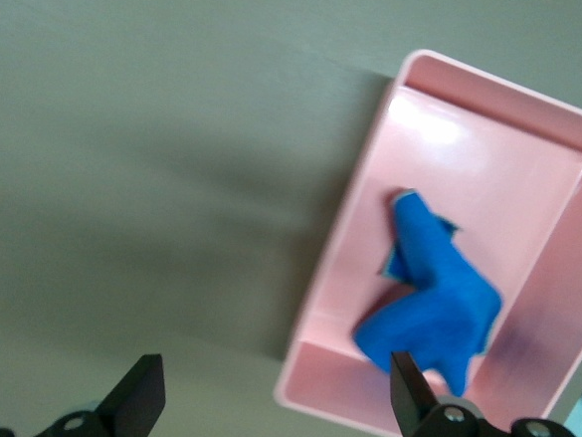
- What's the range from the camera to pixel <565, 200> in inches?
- ~15.4 in
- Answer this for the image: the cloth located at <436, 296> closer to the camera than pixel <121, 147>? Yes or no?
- Yes
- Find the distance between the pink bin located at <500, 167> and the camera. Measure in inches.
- ~15.2 in
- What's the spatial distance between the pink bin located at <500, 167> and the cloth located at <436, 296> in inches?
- ~6.1 in
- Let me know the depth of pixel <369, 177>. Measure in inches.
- ~15.6 in
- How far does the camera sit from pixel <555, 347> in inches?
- ~14.4 in
